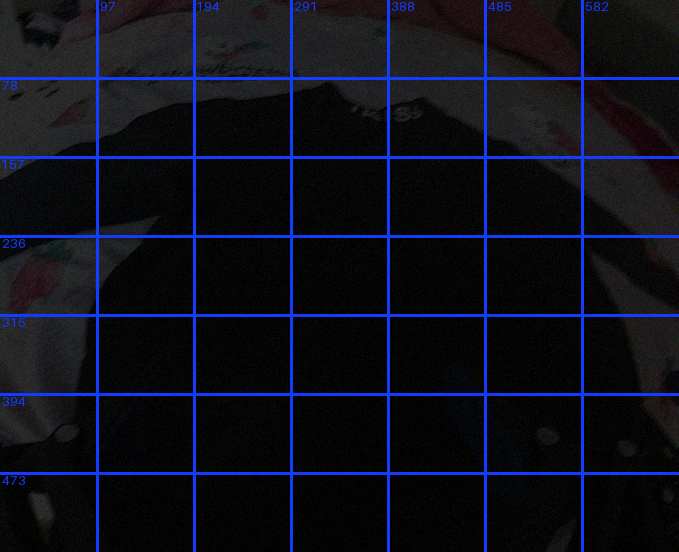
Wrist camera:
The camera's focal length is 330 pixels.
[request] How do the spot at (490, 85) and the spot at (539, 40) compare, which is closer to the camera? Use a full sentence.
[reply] Of the spot at (490, 85) and the spot at (539, 40), the one in front from the camera's view is the spot at (490, 85).
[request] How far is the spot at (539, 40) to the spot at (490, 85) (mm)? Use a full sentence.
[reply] Going straight from the spot at (539, 40) to the spot at (490, 85) covers 691 mm.
